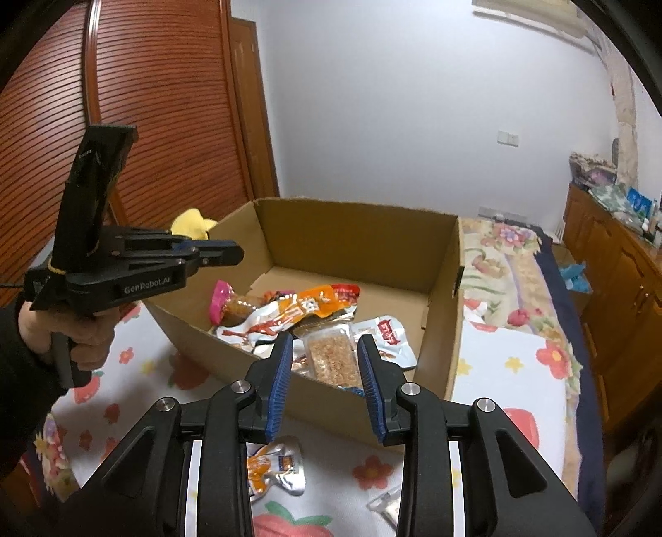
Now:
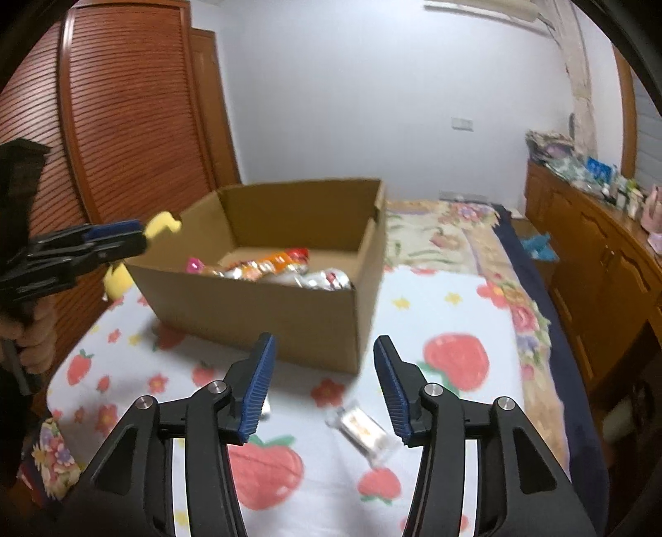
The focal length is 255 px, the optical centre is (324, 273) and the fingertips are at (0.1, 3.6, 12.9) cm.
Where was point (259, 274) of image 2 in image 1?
[299, 314]
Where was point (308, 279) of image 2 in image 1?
[357, 327]
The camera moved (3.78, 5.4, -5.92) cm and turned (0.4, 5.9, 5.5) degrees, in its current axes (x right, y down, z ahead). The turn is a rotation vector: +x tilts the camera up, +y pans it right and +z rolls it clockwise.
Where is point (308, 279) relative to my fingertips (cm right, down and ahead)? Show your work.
Same point in image 1: (357, 327)
Lens distortion: small
Without the rotation = (357, 327) rotated by (-0.4, -5.9, -5.5) degrees = (336, 326)
Parallax in y = 326 − 279 = 47 px
Pixels from centre = 326 − 273 = 53 px
Depth = (focal length × move down − pixels from centre × move ahead) / parallax = (255 × 5.4 − 53 × (-5.92)) / 47 = (1377 − (-313.76)) / 47 = 1690.76 / 47 = 36.0 cm
Right of the camera = (x − centre x) × depth / focal length = (308 − 324) × 36.0 / 255 = -2.3 cm
Down from the camera = (y − centre y) × depth / focal length = (279 − 273) × 36.0 / 255 = 0.8 cm
From the fingertips = (right, down, depth) − fingertips = (-2.3, 0.8, 36.0) − (0.1, 3.6, 12.9) = (-2.4, -2.8, 23.1) cm
Is that point where the fingertips would close? no
